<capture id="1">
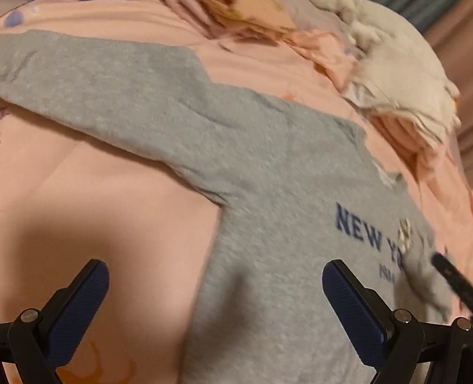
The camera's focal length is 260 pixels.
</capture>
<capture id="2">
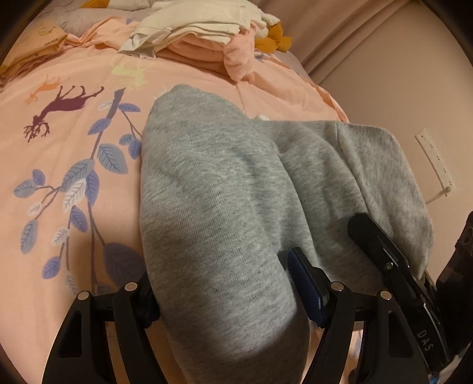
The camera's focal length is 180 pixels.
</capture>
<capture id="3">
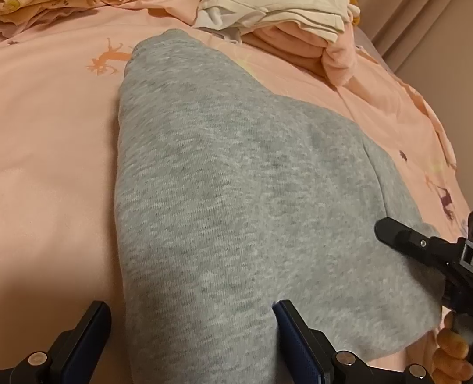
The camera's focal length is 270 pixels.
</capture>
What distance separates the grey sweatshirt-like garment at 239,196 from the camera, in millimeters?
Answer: 115 millimetres
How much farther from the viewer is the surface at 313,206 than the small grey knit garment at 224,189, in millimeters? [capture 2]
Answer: 35 millimetres
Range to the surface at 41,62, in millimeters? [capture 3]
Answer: 187 millimetres
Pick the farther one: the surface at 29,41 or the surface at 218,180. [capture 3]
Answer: the surface at 29,41
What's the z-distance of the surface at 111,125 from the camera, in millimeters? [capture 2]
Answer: 147 millimetres
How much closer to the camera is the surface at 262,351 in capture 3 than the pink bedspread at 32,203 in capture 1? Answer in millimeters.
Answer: 32 millimetres
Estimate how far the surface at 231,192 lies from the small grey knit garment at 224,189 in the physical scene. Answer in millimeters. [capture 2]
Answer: 3 millimetres
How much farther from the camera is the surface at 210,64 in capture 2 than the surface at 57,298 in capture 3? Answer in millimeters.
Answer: 215 millimetres
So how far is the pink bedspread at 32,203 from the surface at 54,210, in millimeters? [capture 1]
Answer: 16 millimetres
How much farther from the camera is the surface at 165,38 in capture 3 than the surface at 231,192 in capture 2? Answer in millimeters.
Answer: 79 millimetres
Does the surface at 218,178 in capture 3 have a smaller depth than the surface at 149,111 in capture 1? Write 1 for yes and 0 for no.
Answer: 1
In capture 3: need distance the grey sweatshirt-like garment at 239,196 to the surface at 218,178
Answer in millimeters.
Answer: 12 millimetres
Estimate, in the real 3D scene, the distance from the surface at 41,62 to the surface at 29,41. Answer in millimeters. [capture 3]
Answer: 46 millimetres
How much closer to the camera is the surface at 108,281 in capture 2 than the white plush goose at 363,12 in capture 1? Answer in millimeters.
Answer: 516 millimetres
